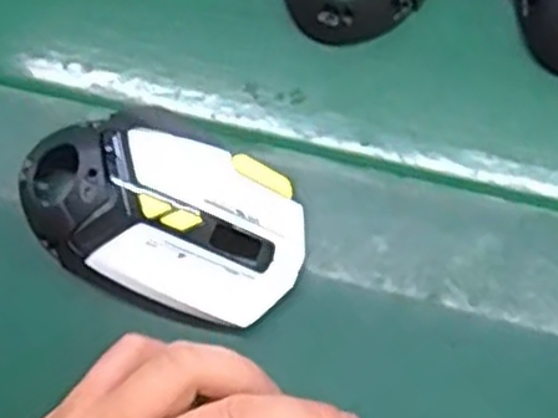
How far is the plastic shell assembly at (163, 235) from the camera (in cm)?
34.2
